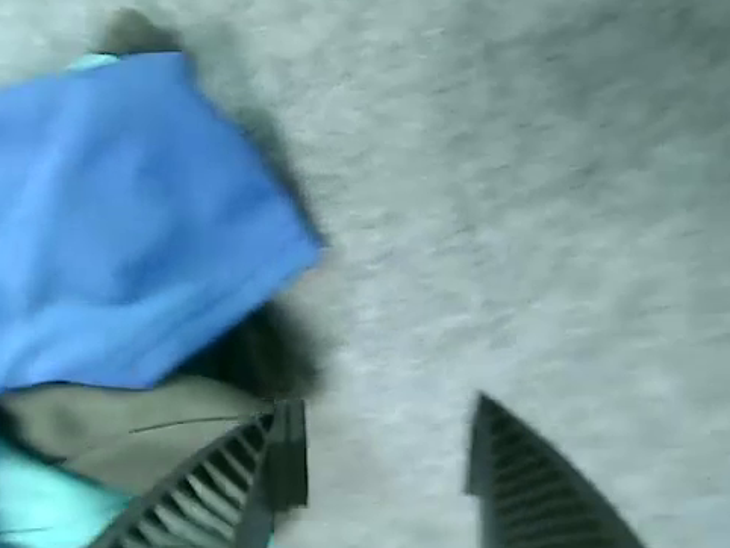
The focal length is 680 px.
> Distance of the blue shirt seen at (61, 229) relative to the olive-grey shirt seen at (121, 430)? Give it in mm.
About 71 millimetres, straight-line.
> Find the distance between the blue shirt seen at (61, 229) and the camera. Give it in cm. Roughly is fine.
Looks like 23 centimetres.
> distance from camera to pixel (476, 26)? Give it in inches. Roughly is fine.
It's roughly 9 inches from the lens.
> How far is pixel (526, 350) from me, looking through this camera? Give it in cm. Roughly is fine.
I'd estimate 25 centimetres.
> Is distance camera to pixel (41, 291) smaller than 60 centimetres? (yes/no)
yes
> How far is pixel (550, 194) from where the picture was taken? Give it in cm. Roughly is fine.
Roughly 24 centimetres from the viewpoint.
